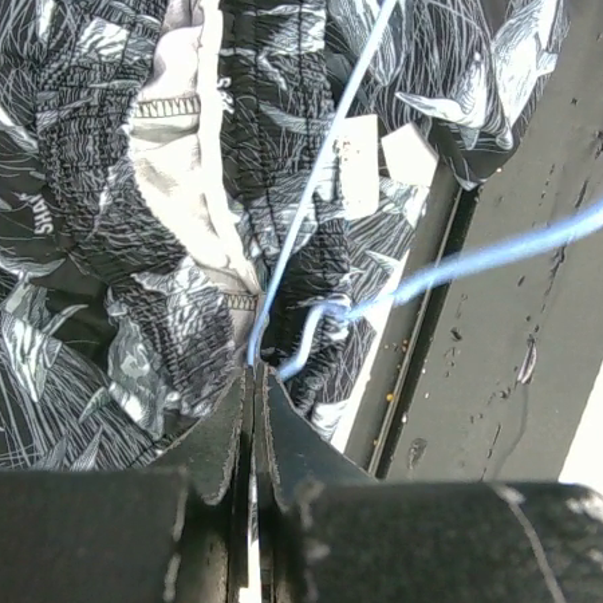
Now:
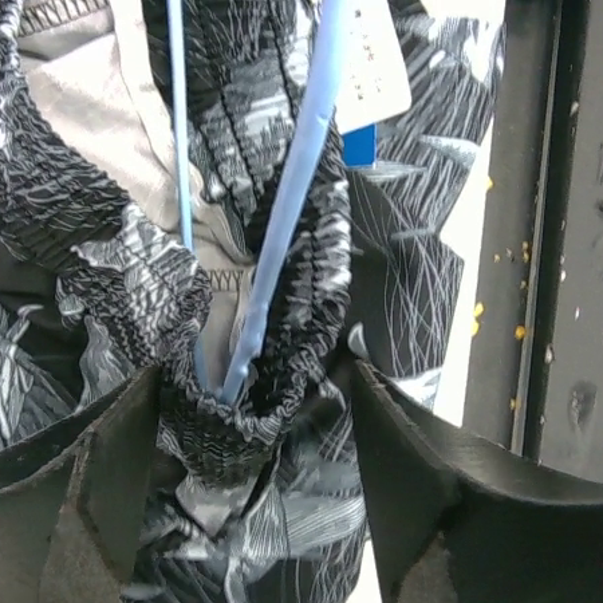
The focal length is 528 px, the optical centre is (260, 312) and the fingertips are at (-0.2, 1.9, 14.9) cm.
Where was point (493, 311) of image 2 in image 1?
[377, 380]
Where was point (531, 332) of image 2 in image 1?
[396, 398]
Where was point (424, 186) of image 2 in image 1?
[361, 282]
